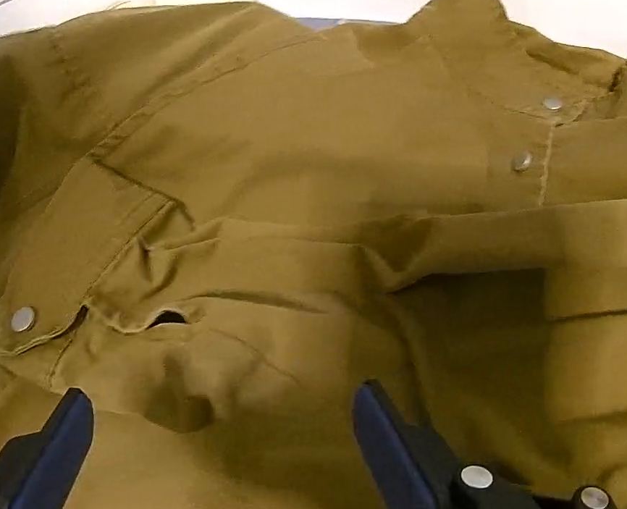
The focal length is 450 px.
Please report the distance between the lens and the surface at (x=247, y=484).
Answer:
The camera is 0.130 metres from the surface at (x=247, y=484).
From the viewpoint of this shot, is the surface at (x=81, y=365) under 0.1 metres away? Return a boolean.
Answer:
false
